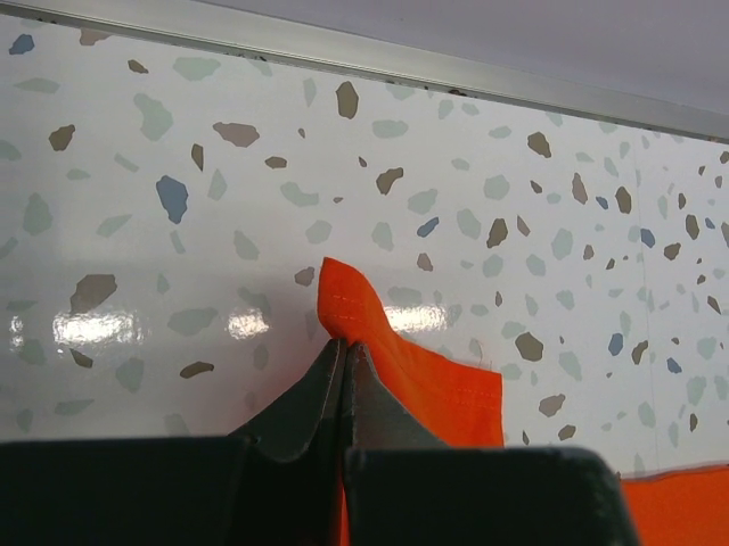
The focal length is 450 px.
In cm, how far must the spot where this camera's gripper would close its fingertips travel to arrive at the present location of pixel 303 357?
7.2

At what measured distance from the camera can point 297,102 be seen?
22.4cm

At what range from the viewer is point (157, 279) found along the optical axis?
194mm

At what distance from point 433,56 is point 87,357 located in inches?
9.19

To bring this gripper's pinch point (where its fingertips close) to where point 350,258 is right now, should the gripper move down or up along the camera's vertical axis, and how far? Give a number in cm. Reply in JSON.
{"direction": "up", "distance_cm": 3.4}

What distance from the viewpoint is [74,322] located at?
181mm

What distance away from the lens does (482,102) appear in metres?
0.266

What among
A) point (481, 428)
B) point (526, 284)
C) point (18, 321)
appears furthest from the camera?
point (526, 284)

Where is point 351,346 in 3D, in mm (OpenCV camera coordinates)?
(-6, 22, 138)

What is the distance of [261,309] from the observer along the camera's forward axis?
8.23 inches

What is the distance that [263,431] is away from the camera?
0.076m

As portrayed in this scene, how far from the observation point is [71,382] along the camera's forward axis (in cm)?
17.9

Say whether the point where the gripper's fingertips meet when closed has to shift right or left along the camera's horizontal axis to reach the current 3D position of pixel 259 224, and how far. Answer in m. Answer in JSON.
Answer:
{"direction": "left", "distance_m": 0.046}

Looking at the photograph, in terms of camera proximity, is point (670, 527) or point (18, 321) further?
point (670, 527)

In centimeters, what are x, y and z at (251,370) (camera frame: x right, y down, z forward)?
(-5.6, 4.3, 20.5)

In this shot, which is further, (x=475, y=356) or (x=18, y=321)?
(x=475, y=356)

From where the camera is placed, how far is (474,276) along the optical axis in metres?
0.253

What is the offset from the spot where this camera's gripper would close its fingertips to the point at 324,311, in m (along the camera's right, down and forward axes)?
(-0.008, -0.013, 0.001)

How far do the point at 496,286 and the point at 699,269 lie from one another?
18.4 cm

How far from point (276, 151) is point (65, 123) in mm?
89

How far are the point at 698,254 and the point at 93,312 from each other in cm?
38.8

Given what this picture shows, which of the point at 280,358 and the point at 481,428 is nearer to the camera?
the point at 280,358

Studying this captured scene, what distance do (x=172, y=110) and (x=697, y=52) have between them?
1.029 ft

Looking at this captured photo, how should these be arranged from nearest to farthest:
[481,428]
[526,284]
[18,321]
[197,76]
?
[18,321] < [197,76] < [481,428] < [526,284]

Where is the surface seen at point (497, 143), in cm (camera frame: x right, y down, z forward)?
(7.6, -8.0, 26.8)

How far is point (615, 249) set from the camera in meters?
0.296

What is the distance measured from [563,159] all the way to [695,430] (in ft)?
0.697
